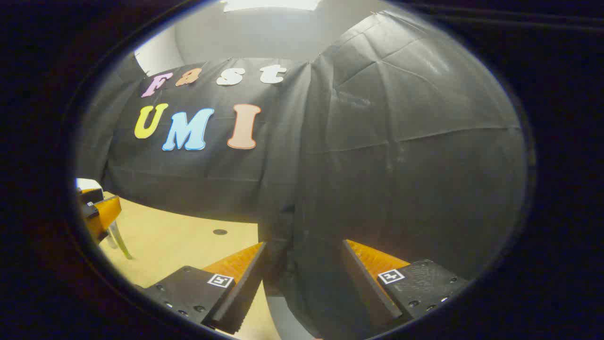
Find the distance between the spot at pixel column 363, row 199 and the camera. about 64.7cm
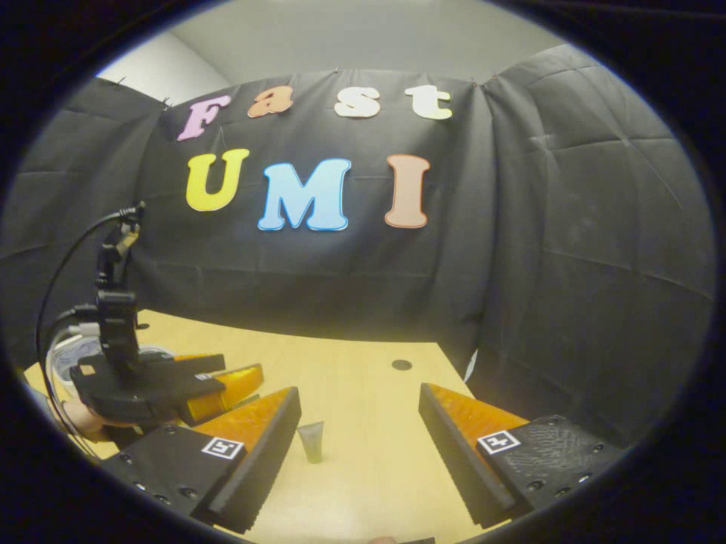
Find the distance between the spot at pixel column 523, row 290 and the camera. about 66.8cm
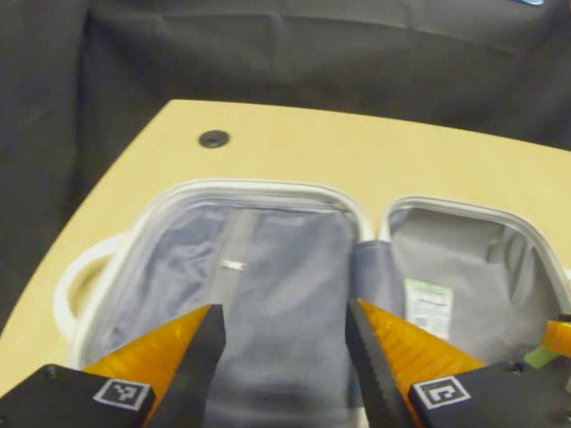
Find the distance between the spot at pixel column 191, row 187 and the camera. about 32.7cm
